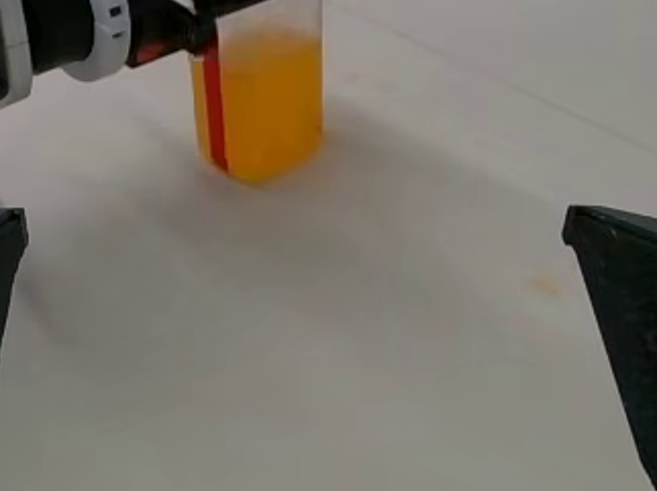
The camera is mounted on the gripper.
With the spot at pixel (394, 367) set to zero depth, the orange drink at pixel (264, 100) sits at 6.3 centimeters.
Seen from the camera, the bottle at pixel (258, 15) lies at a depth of 32.4 centimeters.
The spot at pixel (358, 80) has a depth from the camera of 45.1 centimeters.
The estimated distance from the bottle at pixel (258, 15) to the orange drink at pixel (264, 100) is 4.3 centimeters.
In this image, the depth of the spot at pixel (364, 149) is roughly 39.8 centimeters.
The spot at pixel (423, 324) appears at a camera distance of 30.8 centimeters.
